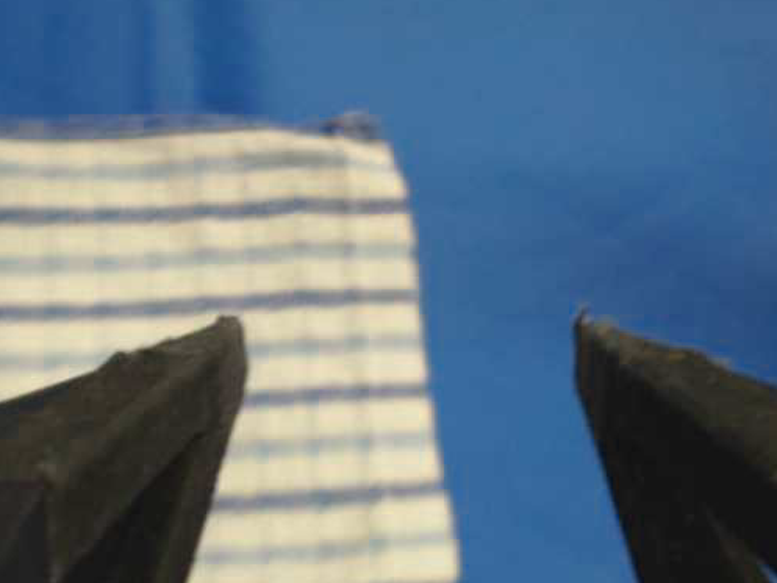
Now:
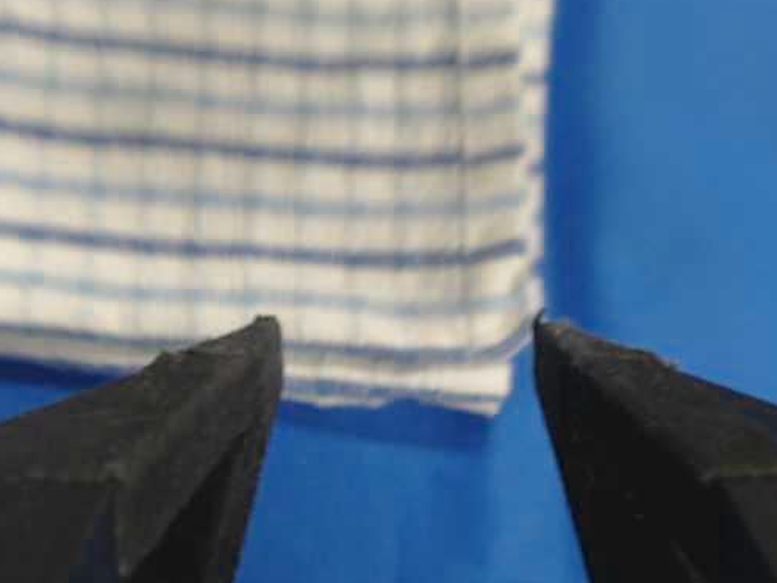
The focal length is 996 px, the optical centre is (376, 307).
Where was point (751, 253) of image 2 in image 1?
[458, 451]
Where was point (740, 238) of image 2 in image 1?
[446, 436]
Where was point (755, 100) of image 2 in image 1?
[453, 289]
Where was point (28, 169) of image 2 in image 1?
out of view
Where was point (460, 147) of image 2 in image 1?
hidden
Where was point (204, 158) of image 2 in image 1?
out of view
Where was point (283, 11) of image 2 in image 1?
out of view
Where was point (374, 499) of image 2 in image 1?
out of view
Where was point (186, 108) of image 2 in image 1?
out of view
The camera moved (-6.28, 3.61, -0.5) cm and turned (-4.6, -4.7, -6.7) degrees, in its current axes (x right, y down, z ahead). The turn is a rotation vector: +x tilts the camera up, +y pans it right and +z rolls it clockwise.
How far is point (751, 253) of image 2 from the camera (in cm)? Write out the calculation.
Same point in image 1: (458, 451)
Lens distortion: small
Corrected for the turn = (458, 451) rotated by (4.6, 4.7, 6.7) degrees = (527, 385)
Shift in x = 527 - 751 = -224 px
Pixels from centre = 527 - 376 = 151 px
Depth = (focal length · move right - pixels from centre · move ahead) / shift = (996 · (-6.28) - 151 · (-0.5)) / (-224) = (-6254.88 - (-75.5)) / (-224) = -6179.38 / (-224) = 27.6 cm
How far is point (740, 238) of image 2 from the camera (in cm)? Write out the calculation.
Same point in image 1: (446, 436)
Lens distortion: small
Corrected for the turn = (446, 436) rotated by (4.6, 4.7, 6.7) degrees = (517, 368)
Shift in x = 517 - 740 = -223 px
Pixels from centre = 517 - 376 = 141 px
Depth = (focal length · move right - pixels from centre · move ahead) / shift = (996 · (-6.28) - 141 · (-0.5)) / (-223) = (-6254.88 - (-70.5)) / (-223) = -6184.38 / (-223) = 27.7 cm
